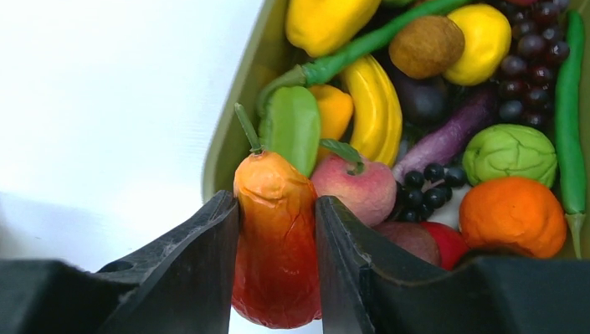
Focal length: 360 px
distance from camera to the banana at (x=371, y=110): 0.328 meters.
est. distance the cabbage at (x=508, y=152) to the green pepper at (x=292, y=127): 0.174 meters.
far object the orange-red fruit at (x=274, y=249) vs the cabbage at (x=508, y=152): The cabbage.
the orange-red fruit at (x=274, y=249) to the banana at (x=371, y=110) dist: 0.219 meters.
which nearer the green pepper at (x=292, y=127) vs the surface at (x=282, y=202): The surface at (x=282, y=202).
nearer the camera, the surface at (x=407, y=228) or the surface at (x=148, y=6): The surface at (x=407, y=228).
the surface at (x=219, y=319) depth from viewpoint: 0.100 meters.
